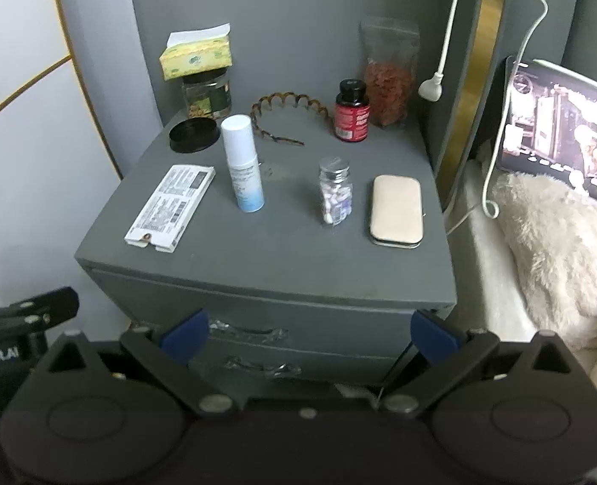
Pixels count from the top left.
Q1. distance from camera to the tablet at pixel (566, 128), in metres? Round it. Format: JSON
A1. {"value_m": 0.31}

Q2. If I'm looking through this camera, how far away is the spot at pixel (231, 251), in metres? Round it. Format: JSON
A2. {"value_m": 0.36}

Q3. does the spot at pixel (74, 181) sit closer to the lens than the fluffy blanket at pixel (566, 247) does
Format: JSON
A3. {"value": false}

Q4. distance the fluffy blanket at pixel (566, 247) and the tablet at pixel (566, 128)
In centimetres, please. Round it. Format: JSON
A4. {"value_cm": 19}

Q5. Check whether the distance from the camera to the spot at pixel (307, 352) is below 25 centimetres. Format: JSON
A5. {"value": false}

